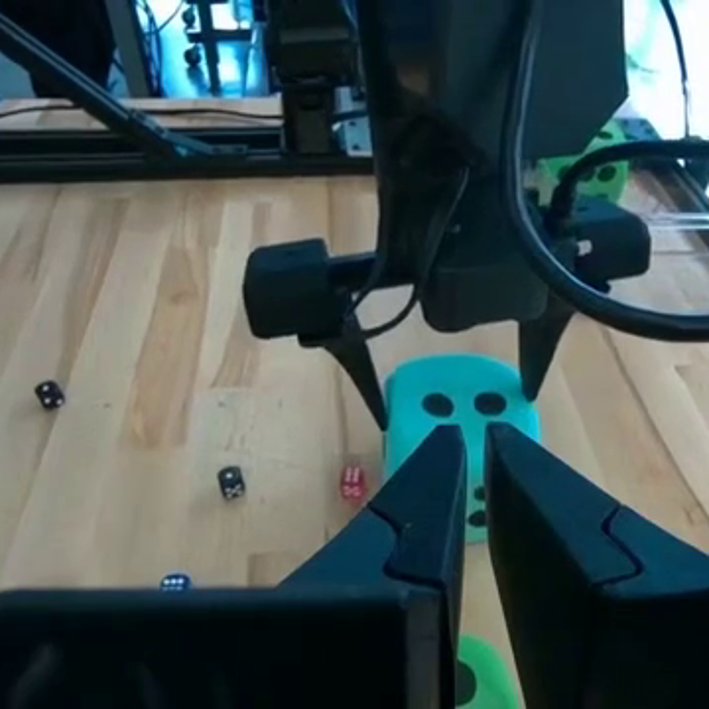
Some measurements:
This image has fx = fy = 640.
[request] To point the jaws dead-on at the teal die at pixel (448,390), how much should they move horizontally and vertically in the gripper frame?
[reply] Right by 0.3cm, down by 9.0cm
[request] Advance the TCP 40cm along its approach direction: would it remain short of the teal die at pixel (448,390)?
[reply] No
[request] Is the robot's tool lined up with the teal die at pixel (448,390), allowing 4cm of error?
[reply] No
